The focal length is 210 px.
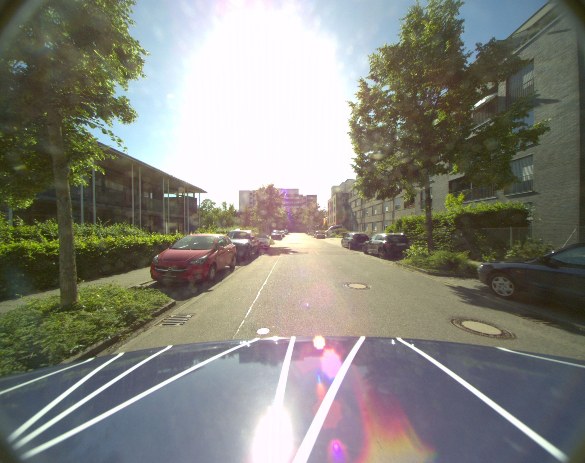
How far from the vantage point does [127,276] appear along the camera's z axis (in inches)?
287

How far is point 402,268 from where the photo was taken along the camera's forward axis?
8.64m

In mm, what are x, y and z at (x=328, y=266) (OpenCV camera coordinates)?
(1612, 1525, 9619)

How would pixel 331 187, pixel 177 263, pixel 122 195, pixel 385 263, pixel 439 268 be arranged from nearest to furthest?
pixel 177 263 < pixel 439 268 < pixel 385 263 < pixel 122 195 < pixel 331 187

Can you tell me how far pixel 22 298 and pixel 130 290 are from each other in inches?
78.0

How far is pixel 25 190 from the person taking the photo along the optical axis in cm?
346

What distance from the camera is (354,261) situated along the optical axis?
37.5 feet

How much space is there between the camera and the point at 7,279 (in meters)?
4.63

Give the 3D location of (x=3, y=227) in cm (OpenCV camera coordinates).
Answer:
(-944, -20, 668)

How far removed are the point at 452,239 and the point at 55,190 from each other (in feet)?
47.6

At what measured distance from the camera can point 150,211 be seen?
19039mm

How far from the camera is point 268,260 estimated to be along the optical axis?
1191 cm

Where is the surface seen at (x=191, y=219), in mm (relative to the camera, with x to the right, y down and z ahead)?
(-13518, -1916, 27086)

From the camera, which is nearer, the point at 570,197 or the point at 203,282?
the point at 203,282

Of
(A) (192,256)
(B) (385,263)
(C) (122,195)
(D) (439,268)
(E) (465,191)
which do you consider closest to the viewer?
(A) (192,256)

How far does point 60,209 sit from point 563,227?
1978cm

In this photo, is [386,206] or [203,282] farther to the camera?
[386,206]

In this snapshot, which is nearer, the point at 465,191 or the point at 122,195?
the point at 122,195

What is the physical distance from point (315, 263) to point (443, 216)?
8.15 meters

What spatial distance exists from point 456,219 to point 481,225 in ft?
4.45

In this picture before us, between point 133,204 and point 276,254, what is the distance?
12.0 m

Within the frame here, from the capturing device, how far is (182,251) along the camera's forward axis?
7.16 m

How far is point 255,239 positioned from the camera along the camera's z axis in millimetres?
13291
